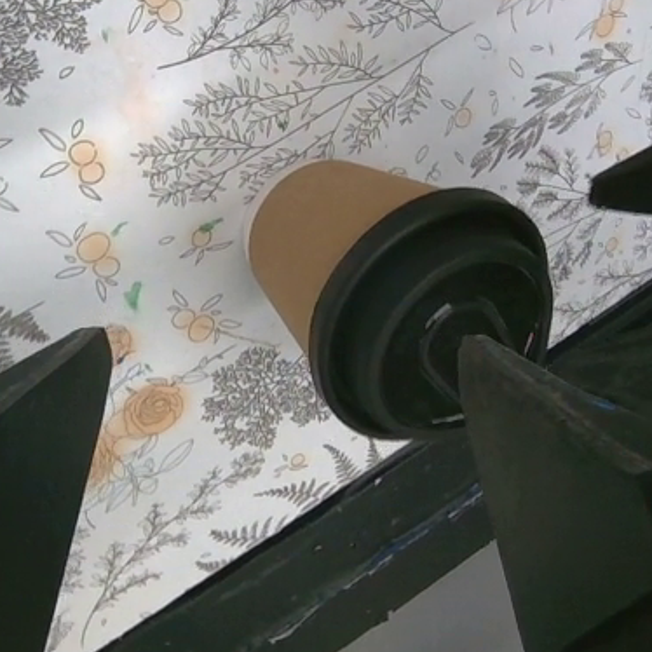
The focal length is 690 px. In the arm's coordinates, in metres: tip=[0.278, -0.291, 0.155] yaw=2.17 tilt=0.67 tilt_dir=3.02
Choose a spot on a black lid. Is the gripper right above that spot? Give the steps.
Black lid: pixel (450, 267)
Spot straight below the gripper: (122, 196)
Gap right in the image ≈ 0.065 m
Gap up in the image ≈ -0.001 m
Image right, in the arm's axes = (cos(yaw), sin(yaw)) = (cos(2.17), sin(2.17)) = (-0.564, 0.826)
Image up, in the arm's axes = (-sin(yaw), cos(yaw)) = (-0.826, -0.564)
Move = gap right × image right + gap up × image up = 0.065 × (-0.564, 0.826) + (-0.001) × (-0.826, -0.564) = (-0.036, 0.054) m
Goal = tip + move = (0.278, -0.291) + (-0.036, 0.054) = (0.242, -0.237) m
Length of the move = √((-0.036)² + 0.054²) = 0.065 m
Lined up (within 0.02 m)? 0.065 ≥ 0.02, so no
